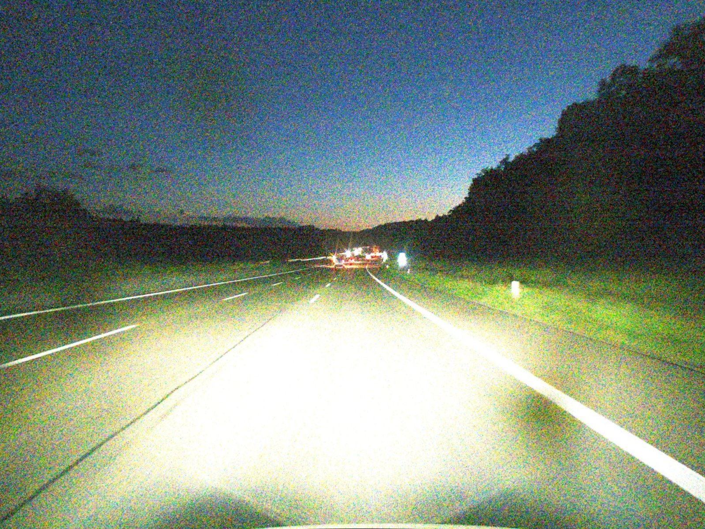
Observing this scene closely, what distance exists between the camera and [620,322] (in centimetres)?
1671

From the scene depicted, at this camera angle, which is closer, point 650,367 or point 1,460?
point 1,460

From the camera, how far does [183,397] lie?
8.24 metres

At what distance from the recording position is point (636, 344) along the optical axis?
14.2 meters

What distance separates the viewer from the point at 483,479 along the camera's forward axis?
525cm

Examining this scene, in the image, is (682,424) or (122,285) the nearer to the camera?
(682,424)

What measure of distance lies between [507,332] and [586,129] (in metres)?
67.9

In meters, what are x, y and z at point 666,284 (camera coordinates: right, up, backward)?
(9.36, -0.57, -21.11)

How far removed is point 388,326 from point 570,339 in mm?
4648

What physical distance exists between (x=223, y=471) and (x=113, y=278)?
84.7 feet

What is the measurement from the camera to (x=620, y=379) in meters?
10.1

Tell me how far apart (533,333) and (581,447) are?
1100 centimetres

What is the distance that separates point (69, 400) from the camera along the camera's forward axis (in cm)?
795

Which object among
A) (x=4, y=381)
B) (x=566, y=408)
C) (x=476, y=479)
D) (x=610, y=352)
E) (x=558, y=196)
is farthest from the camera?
(x=558, y=196)

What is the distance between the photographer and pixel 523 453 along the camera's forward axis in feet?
19.7

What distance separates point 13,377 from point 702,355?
1075 centimetres

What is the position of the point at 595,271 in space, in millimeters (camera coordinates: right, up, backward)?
(9619, -279, -28107)

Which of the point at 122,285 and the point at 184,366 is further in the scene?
the point at 122,285

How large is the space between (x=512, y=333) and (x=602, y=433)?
1034cm

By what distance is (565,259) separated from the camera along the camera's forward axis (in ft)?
107

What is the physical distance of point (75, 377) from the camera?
9600 mm

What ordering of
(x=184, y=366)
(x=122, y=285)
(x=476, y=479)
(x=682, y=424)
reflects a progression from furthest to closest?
(x=122, y=285), (x=184, y=366), (x=682, y=424), (x=476, y=479)

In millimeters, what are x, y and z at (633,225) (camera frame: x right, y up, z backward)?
(12340, 1619, -31133)
